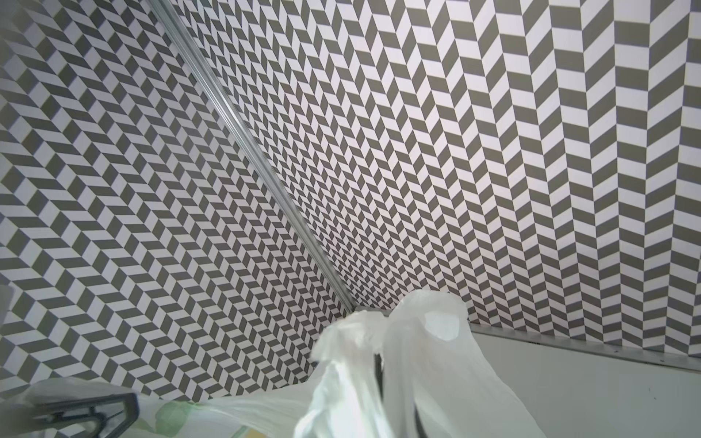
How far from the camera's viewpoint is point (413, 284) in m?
0.616

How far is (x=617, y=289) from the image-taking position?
14.89 inches

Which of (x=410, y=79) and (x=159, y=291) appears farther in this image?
(x=159, y=291)

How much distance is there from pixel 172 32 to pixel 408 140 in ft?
1.877

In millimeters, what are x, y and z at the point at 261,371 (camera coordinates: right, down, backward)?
(-271, 390, -672)

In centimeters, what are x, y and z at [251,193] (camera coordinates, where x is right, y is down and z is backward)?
(-29.8, -6.4, -67.4)

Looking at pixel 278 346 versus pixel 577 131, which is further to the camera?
pixel 278 346

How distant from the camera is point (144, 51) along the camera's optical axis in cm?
51.6

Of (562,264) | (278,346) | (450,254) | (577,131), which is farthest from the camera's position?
(278,346)

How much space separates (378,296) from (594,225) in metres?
0.505

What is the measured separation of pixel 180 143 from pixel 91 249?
256 mm

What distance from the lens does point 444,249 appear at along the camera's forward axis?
503mm

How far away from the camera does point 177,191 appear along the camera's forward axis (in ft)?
1.814

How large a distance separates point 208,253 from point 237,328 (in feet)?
0.640

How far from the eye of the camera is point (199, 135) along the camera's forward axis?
590 mm

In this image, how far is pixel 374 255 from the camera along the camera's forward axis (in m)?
0.631

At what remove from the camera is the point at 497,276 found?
47.5cm

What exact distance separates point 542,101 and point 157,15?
0.744 meters

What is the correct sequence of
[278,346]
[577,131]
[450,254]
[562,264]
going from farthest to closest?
[278,346], [450,254], [562,264], [577,131]

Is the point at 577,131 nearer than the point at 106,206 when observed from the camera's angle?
Yes

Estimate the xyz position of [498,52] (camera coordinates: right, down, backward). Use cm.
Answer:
(16.6, -18.7, -29.5)

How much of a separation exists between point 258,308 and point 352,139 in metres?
0.503

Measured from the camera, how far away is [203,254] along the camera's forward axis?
1.900 feet
